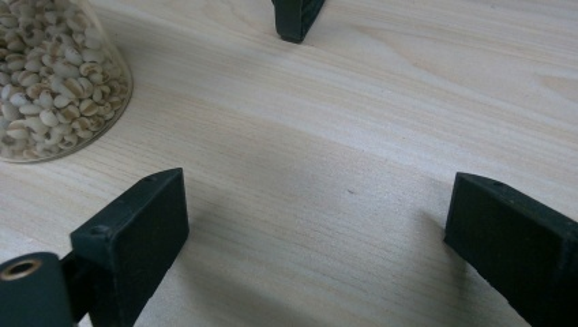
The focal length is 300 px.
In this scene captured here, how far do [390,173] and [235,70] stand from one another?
81mm

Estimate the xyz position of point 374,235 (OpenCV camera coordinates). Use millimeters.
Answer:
(29, 24, 99)

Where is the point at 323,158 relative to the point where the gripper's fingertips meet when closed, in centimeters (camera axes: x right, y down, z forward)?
(0.5, -0.8, 0.0)

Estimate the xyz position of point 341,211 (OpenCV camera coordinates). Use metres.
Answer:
(0.018, 0.017, 0.103)

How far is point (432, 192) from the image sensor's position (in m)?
0.106

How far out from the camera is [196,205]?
0.341 ft

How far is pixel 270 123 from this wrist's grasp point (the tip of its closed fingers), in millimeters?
29

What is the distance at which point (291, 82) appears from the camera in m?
0.130

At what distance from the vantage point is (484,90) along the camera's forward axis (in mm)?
128

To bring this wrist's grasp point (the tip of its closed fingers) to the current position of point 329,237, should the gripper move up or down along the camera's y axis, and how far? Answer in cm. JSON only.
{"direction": "down", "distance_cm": 1.8}

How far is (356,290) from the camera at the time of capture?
91 millimetres

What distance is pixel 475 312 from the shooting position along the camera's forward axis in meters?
0.088

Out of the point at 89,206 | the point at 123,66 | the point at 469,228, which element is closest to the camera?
the point at 469,228

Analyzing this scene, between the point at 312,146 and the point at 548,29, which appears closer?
the point at 312,146

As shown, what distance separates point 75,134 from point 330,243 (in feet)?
0.329

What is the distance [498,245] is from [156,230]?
80 millimetres

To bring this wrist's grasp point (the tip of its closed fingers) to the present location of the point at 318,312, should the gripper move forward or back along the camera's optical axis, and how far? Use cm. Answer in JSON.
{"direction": "back", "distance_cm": 2.4}

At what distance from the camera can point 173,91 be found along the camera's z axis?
0.128 metres

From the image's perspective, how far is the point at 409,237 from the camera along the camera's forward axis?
0.322ft

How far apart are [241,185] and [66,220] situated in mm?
61

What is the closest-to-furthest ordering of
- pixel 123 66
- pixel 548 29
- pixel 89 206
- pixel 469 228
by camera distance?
pixel 469 228 → pixel 89 206 → pixel 123 66 → pixel 548 29

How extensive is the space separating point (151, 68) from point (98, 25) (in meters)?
0.025

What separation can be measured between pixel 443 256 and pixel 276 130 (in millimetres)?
74

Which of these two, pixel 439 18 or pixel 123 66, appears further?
pixel 439 18

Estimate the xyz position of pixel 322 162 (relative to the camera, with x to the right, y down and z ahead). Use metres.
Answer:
(0.013, 0.000, 0.112)

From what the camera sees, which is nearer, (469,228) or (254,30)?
(469,228)

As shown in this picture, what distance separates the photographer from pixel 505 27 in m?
0.147
